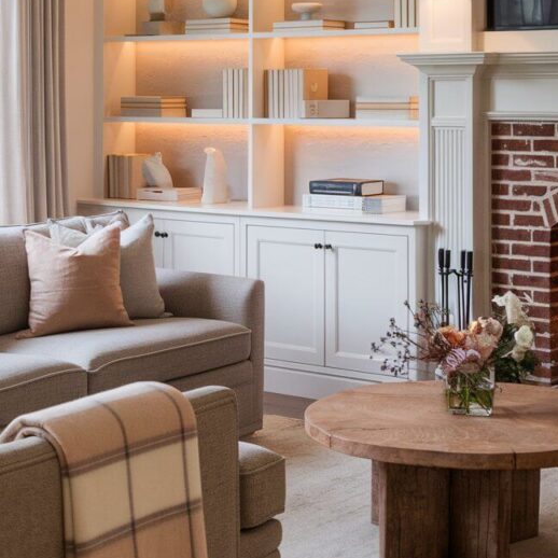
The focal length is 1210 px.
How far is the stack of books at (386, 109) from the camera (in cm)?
548.4
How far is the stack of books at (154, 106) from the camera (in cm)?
621.5
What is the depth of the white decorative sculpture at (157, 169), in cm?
618.8
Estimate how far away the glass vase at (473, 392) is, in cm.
357.8
